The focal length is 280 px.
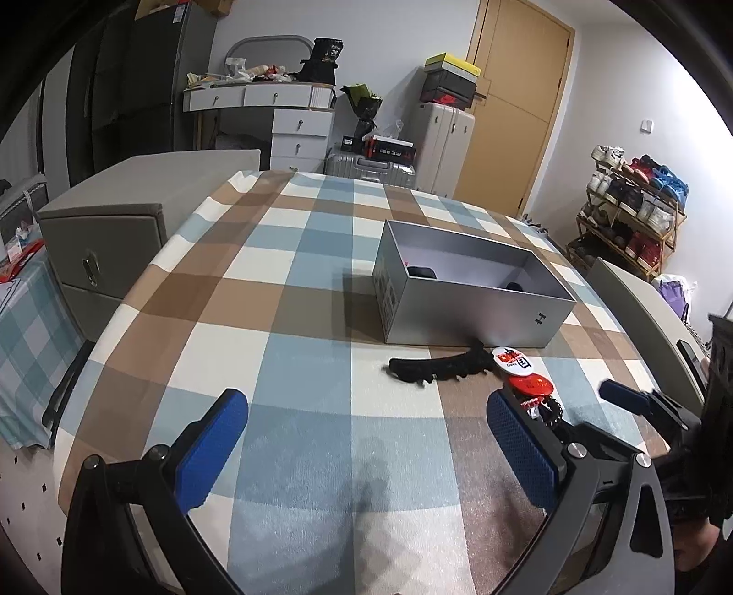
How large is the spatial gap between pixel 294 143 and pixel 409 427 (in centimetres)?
168.0

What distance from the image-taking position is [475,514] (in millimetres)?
127

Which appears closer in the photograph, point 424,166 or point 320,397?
point 320,397

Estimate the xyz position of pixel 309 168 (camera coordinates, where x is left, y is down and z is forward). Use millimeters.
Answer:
(347, -866, 1512)

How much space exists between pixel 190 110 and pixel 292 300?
1.818 metres

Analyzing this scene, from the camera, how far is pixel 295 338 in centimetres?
20.7

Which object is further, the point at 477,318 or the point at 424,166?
the point at 424,166

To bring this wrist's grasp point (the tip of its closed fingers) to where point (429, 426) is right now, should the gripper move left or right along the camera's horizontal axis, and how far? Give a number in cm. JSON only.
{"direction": "right", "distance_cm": 4.2}

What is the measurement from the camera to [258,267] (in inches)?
10.52

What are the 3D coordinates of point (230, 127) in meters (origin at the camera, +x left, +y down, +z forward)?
(1.001, -1.363, 1.556)

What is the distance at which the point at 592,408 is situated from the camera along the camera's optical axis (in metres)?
0.201

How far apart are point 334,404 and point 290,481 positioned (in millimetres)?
59

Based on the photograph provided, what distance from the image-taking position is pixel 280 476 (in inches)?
5.09

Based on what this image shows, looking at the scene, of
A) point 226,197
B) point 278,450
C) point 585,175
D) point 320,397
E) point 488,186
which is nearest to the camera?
point 278,450

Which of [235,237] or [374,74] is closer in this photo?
[235,237]

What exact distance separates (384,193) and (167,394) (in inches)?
20.20

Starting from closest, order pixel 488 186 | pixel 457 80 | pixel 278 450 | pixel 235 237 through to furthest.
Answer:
1. pixel 278 450
2. pixel 235 237
3. pixel 457 80
4. pixel 488 186

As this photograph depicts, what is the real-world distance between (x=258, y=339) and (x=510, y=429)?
176 mm

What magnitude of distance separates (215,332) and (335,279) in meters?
0.127

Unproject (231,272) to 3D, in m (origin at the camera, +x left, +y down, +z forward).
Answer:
(0.134, -0.040, 0.253)

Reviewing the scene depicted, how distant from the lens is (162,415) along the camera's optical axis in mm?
134

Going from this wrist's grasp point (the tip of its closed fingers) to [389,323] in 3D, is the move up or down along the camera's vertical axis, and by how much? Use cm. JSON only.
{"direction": "up", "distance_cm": 2.6}

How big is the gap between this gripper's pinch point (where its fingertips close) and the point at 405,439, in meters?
0.059

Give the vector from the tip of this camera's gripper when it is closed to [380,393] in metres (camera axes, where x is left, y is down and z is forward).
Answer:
(-0.009, 0.020, 0.055)

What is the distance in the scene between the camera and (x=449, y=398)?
7.52 inches

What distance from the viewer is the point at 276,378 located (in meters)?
0.178

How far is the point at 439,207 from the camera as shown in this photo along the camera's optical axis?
0.533 meters
